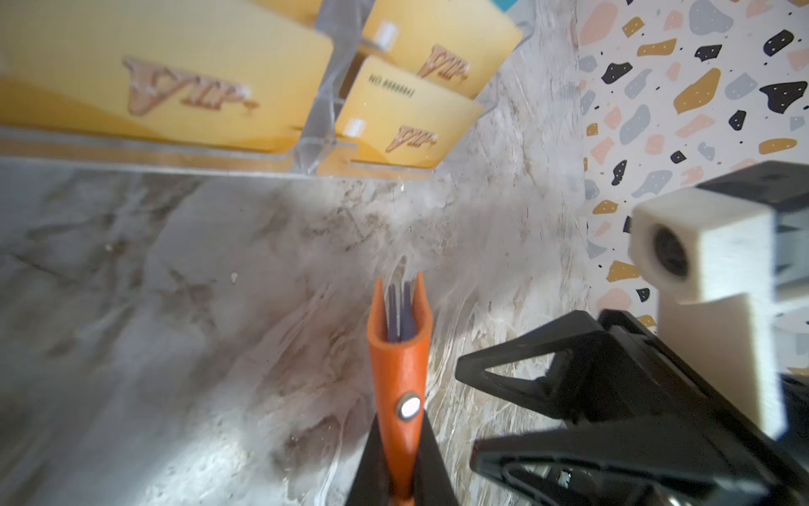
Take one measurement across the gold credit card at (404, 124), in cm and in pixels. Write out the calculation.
Actual size ≈ 4.3 cm
Opposite edges: (387, 163), (424, 80)
Size in the image = √((424 − 387)² + (163 − 80)²) = 91 px
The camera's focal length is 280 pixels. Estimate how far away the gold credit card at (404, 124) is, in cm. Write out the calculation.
Distance = focal length × actual size / size in the image = 280 × 4.3 / 91 = 13.2 cm
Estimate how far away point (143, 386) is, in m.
0.095
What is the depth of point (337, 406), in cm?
14.7
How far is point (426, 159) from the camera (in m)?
0.174
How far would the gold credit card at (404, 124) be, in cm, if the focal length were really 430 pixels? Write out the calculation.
Distance = focal length × actual size / size in the image = 430 × 4.3 / 91 = 20.3 cm
